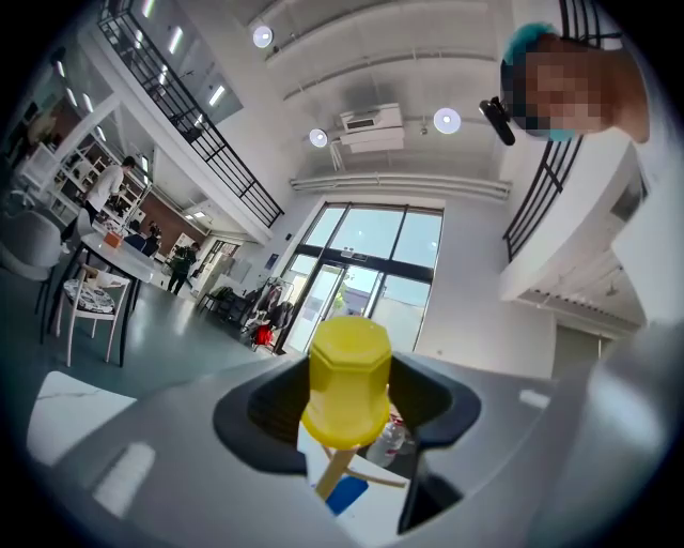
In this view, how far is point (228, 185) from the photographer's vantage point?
3.37 meters

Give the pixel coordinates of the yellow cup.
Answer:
(347, 380)

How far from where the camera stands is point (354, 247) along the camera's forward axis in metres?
3.86

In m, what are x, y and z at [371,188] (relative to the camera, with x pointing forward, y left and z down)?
(4.193, -0.694, -2.364)

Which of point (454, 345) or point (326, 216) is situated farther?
point (326, 216)

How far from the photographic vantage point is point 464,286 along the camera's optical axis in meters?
2.41

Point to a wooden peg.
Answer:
[336, 472]

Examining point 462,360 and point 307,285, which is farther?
point 307,285

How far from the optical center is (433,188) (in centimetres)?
345.8

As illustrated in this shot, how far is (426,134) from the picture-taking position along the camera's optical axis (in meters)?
3.13

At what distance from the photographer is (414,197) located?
3.65 meters

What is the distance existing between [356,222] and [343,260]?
1.28 m

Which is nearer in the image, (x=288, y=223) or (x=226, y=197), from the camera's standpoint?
(x=226, y=197)

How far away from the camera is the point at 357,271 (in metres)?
3.56

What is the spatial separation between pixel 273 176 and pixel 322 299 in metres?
4.16

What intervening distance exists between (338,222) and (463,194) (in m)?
3.32

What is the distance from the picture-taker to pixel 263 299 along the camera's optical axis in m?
3.27

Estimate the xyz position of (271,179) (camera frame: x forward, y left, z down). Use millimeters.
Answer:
(4395, 2349, -2959)

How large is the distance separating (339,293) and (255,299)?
2.00 m
